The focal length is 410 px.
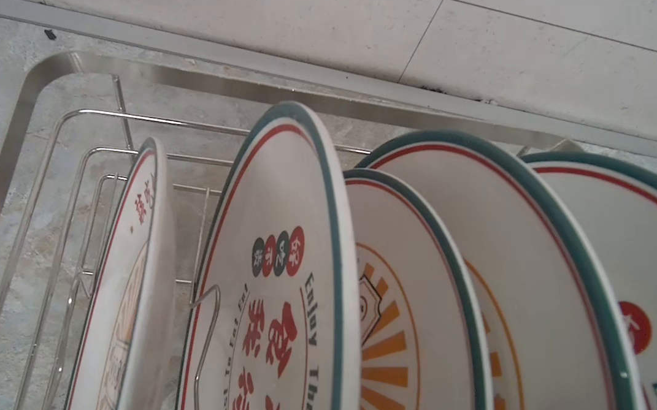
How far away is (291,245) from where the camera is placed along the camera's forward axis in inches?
5.09

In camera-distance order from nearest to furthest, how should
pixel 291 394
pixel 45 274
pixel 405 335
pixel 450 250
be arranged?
1. pixel 291 394
2. pixel 450 250
3. pixel 405 335
4. pixel 45 274

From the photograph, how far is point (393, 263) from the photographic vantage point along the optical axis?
0.161 meters

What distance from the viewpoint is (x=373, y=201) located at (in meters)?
0.173

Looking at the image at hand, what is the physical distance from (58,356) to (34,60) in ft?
0.722

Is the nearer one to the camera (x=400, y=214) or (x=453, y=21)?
(x=400, y=214)

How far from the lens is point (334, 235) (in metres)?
0.097

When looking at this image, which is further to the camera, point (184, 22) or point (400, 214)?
point (184, 22)

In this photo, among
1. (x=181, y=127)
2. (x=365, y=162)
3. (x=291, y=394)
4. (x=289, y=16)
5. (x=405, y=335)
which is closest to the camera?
(x=291, y=394)

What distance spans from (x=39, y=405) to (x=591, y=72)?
50.2cm

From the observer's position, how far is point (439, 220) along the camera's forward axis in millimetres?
140

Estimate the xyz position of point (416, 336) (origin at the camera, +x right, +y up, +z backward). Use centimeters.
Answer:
(3.0, -4.4, -14.6)

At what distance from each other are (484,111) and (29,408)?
0.438m

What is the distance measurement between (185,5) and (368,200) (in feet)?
0.927

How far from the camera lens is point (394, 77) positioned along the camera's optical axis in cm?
42.0

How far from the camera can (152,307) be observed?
0.098m

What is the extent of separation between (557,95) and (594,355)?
0.393m

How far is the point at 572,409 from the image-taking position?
0.339 ft

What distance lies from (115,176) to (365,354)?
225mm

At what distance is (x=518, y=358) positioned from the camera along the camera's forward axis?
121 mm

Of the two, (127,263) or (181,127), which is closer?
(127,263)

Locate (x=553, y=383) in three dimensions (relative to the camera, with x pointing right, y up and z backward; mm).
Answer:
(57, -43, -109)

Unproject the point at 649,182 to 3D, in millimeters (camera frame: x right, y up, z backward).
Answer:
(107, 6, -151)
